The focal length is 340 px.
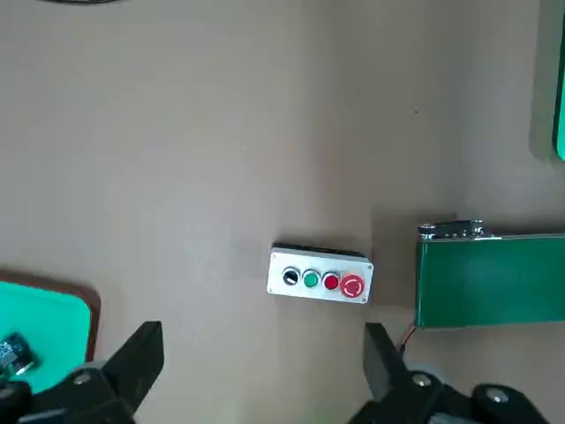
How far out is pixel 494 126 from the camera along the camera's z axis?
23.47 inches

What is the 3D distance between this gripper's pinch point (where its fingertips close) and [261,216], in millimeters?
461

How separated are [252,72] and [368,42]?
20.1 cm

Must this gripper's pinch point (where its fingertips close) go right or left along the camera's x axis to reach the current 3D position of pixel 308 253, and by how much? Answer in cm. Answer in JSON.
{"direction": "right", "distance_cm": 4.9}

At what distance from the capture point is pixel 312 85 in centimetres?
57.7

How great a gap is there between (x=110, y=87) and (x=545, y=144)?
29.94 inches

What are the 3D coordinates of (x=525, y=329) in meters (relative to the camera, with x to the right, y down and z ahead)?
(0.472, 0.219, 0.662)

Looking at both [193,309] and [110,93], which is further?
[193,309]

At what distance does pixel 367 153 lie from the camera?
0.60 metres

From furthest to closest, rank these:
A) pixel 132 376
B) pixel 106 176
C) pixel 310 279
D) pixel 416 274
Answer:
pixel 416 274, pixel 106 176, pixel 310 279, pixel 132 376

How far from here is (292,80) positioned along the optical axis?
575 millimetres

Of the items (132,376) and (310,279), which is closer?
(132,376)

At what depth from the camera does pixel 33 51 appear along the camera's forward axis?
558 mm

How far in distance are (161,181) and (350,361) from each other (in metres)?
0.49

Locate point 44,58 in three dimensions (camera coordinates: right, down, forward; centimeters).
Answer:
(-39.5, -26.1, 56.0)

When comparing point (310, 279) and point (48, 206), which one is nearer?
point (310, 279)

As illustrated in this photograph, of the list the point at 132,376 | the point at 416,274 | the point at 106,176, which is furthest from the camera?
the point at 416,274

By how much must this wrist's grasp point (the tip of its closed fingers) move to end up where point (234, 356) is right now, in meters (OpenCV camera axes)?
(-0.087, 0.218, 0.502)

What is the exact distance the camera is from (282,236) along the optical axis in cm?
62.0

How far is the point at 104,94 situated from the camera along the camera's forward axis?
0.57 meters

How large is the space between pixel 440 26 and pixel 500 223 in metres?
0.36

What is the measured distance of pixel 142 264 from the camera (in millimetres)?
623

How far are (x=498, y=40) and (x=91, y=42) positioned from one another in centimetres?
67.8

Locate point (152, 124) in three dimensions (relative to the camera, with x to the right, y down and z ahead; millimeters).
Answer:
(-224, -158, 582)

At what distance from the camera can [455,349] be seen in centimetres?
66.6

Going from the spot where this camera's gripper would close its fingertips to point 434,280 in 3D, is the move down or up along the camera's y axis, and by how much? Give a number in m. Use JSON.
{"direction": "down", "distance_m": 0.057}

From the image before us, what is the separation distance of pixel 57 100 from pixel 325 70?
45.3 centimetres
